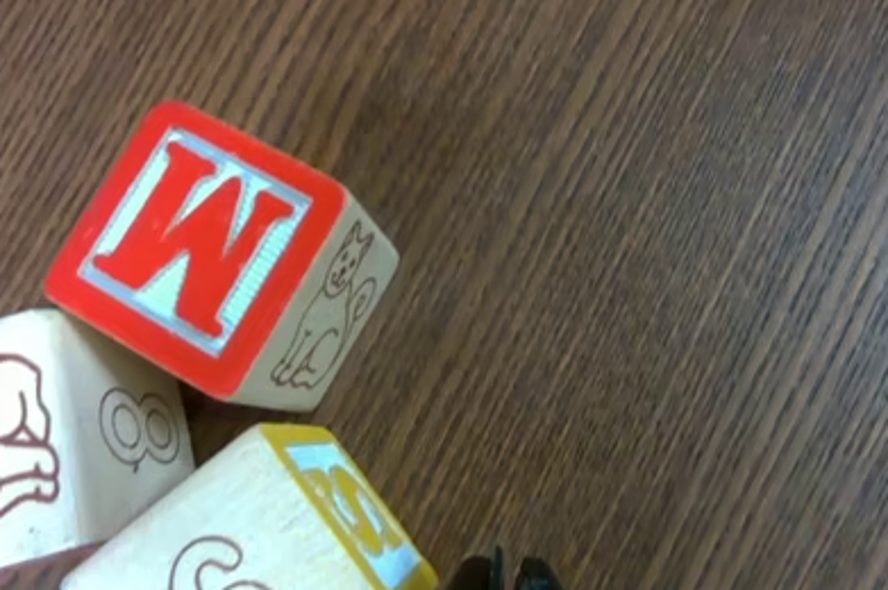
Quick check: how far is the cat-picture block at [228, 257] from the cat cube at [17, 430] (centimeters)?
3.3
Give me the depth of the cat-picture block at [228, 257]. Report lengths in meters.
0.091
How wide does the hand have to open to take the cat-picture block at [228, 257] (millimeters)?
39
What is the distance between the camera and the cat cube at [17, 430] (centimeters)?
8.9
